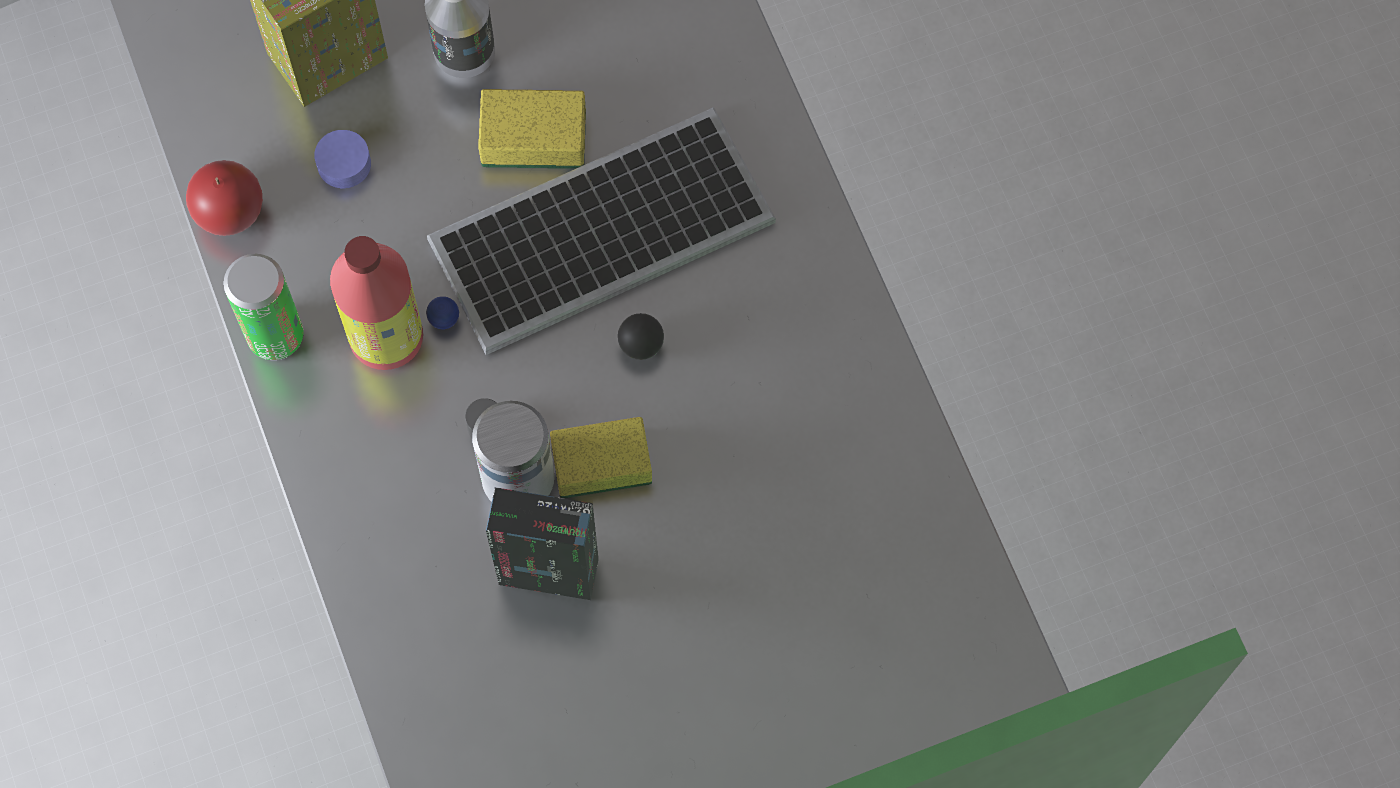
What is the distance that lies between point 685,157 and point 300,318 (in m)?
0.392

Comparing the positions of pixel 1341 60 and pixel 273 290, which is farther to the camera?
pixel 1341 60

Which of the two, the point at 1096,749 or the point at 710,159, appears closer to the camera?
the point at 1096,749

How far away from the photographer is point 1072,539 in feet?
10.485

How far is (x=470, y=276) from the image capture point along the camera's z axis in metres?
2.410

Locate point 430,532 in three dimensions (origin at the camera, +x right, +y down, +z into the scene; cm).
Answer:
(-24.3, 12.5, 234.2)

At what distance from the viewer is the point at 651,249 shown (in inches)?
95.31

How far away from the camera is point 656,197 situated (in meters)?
2.439

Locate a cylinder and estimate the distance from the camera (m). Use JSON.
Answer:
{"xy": [342, 159], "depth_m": 2.446}

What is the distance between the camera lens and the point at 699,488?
2358 millimetres

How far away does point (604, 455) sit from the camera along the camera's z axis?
2.333 m

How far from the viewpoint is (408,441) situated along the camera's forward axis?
2.372 meters

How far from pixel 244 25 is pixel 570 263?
0.412 meters

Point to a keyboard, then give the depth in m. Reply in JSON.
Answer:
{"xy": [600, 230], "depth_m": 2.427}

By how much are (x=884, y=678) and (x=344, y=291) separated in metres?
0.585

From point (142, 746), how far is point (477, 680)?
3.104 ft

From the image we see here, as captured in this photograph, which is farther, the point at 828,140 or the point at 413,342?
the point at 828,140

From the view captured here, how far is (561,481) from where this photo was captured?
2.324m

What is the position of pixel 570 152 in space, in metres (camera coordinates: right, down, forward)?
(-0.122, -0.227, 2.433)
